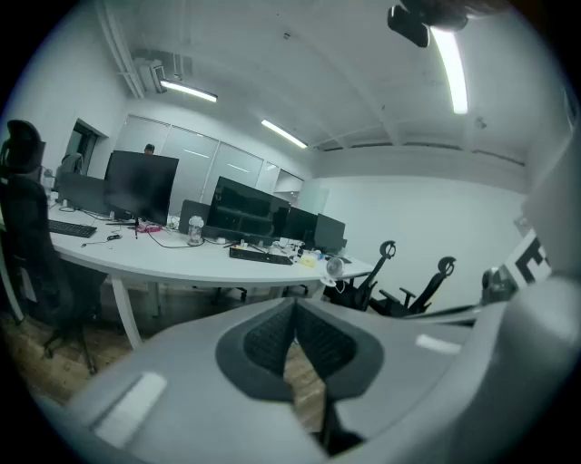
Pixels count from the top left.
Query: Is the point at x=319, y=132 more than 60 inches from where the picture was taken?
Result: Yes
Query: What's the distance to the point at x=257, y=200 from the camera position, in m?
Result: Roughly 1.00 metres
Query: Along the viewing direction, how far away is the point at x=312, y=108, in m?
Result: Roughly 2.30 metres
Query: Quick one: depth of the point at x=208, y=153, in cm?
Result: Roughly 255 centimetres
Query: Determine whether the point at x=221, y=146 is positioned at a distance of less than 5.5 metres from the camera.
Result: Yes
